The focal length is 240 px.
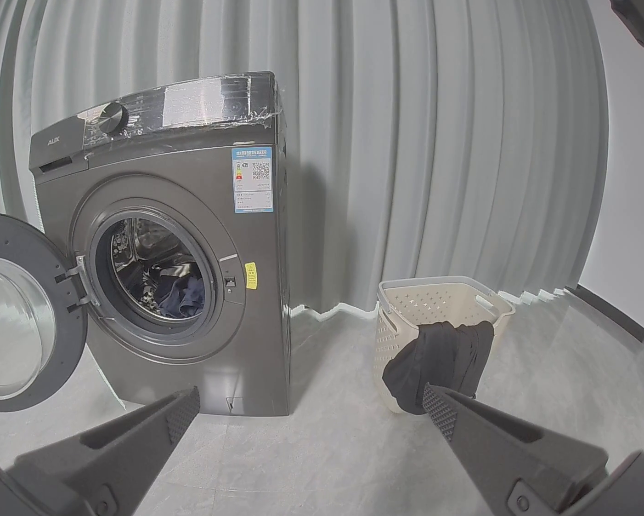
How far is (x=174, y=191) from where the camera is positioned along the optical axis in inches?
14.79

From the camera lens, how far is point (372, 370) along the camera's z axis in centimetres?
82.8

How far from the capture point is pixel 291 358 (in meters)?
0.871

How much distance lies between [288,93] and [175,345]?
37.07 inches

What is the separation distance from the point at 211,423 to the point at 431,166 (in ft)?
4.245

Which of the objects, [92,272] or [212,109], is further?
[92,272]

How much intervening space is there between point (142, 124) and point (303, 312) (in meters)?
1.027

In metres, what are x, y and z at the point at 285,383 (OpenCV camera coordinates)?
(-0.090, 0.320, 0.555)

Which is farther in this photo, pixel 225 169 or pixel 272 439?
pixel 272 439

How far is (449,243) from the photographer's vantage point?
109.2 cm

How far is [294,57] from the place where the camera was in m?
0.777

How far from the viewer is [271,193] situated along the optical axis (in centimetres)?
39.2

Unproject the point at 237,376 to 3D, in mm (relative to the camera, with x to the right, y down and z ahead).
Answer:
(-211, 297, 532)

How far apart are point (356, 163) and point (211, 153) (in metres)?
0.745

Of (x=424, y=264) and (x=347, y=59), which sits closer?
(x=347, y=59)

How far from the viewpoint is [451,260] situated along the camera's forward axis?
1.206 m

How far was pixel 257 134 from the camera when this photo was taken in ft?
1.163
